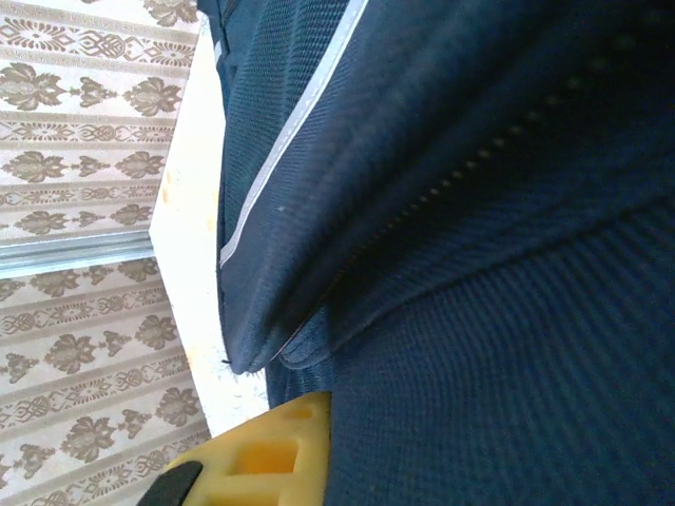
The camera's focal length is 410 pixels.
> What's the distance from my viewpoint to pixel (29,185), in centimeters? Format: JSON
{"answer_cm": 58.4}
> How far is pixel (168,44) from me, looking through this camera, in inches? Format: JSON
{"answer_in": 19.0}
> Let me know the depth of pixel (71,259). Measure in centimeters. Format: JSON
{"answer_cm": 73.0}
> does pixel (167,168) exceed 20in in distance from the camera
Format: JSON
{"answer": true}
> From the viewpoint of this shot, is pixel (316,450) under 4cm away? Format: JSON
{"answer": false}
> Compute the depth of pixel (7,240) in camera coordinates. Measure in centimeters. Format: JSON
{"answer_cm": 66.8}
